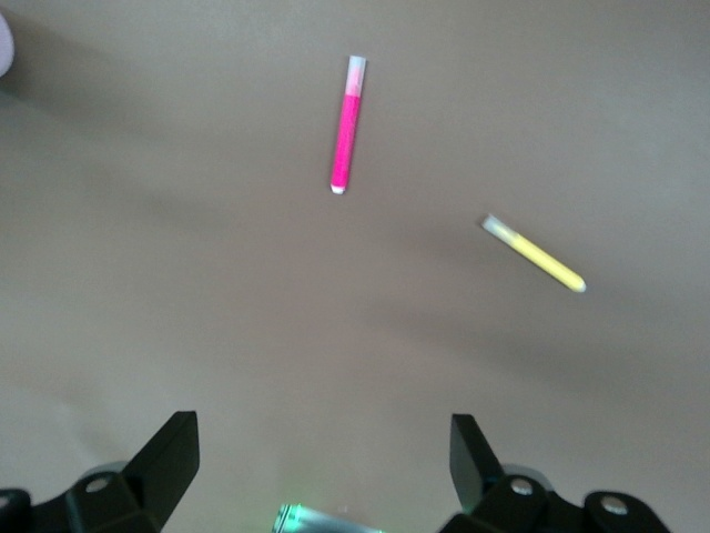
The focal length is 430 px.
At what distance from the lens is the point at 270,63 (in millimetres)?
424

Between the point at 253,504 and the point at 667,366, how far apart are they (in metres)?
0.590

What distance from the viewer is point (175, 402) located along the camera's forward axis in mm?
583

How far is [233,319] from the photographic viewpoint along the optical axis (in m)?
0.530

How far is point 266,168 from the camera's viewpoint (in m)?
0.461

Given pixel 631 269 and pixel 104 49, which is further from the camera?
pixel 631 269

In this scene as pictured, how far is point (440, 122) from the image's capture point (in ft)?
1.411

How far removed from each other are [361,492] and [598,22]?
0.628 meters

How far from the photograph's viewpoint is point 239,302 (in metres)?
0.521

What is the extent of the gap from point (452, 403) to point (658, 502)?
320 mm

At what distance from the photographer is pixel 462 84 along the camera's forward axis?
1.367 feet

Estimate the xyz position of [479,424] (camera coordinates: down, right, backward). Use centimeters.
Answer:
(20.2, 15.8, -55.4)

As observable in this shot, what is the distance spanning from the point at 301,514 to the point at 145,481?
61.2 centimetres

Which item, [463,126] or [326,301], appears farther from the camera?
[326,301]

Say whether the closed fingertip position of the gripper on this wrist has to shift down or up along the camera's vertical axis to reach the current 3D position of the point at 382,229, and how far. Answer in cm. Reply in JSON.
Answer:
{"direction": "up", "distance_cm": 10.3}

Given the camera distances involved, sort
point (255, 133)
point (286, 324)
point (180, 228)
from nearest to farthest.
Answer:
point (255, 133) → point (180, 228) → point (286, 324)

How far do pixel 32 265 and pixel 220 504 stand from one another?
0.427 m

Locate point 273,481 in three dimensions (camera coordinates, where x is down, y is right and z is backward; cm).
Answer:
(30.9, -12.2, -61.9)

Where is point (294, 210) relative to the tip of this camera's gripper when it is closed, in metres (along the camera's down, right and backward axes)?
(-0.124, -0.059, -0.311)

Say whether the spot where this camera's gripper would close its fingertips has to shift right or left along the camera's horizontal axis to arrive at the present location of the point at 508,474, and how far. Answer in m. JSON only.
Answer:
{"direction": "right", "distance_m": 0.051}

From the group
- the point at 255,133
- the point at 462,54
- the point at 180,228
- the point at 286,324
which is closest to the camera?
the point at 462,54

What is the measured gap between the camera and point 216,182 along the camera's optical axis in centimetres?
47.1

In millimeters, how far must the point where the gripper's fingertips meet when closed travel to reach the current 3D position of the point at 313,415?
432

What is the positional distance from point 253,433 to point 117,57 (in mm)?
481

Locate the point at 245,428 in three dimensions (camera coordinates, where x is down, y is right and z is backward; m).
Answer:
(0.220, -0.154, -0.589)

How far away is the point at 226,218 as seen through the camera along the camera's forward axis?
485mm
